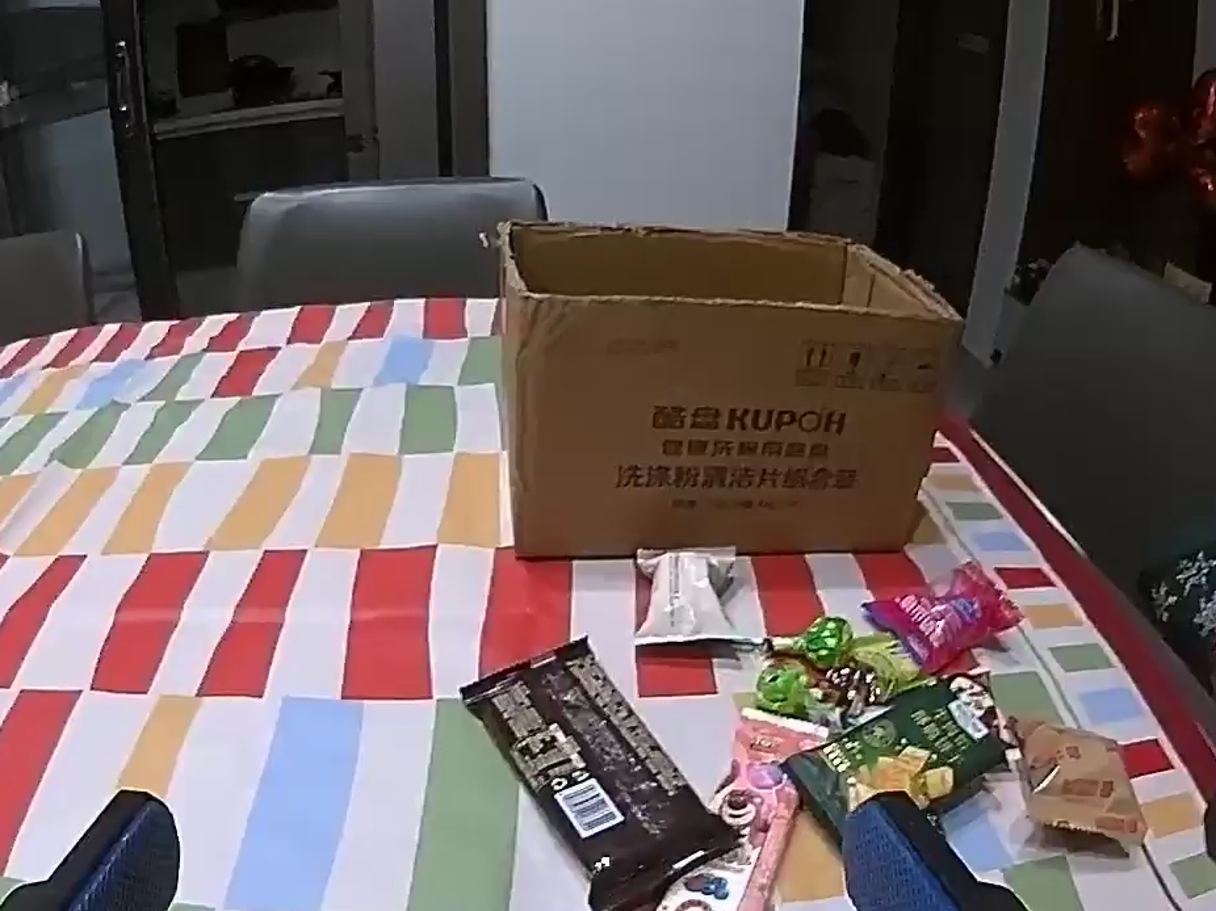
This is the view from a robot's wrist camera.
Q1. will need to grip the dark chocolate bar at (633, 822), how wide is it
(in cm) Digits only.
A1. 5.3

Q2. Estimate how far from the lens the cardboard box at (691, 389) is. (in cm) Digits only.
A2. 37.4

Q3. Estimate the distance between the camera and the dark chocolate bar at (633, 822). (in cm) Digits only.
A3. 28.3

